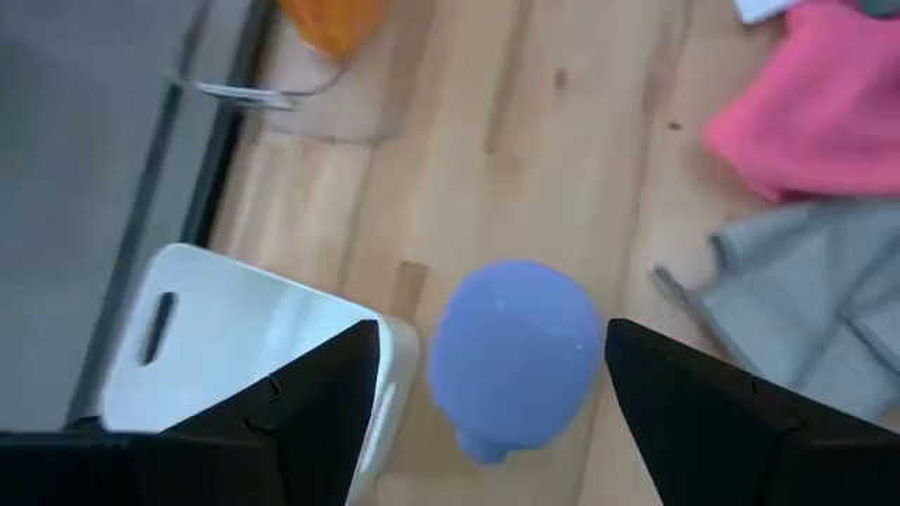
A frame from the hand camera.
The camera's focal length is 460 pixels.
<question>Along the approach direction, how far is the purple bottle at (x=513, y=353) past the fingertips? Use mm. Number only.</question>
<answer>22</answer>
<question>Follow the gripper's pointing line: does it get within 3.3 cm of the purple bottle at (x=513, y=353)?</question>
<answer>yes</answer>
